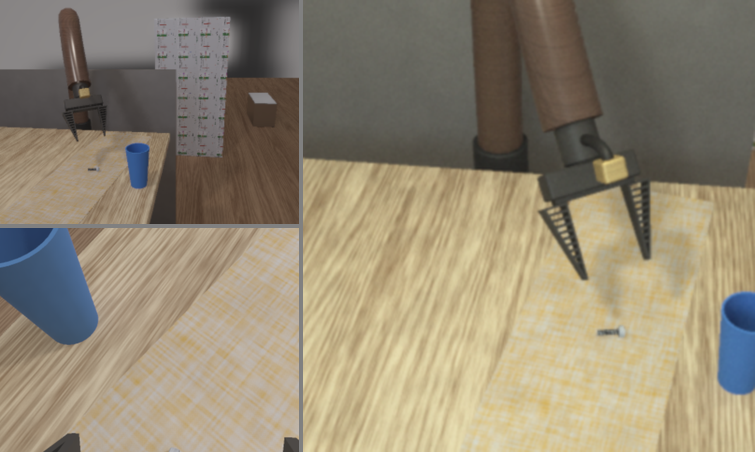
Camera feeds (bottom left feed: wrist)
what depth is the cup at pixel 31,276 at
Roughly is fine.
18cm
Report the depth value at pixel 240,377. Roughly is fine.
23cm
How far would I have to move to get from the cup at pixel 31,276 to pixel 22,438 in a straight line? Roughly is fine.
13cm
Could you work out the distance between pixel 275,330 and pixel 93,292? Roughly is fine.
17cm
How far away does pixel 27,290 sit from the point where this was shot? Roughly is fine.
19cm
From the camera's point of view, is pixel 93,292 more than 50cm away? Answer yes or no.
no
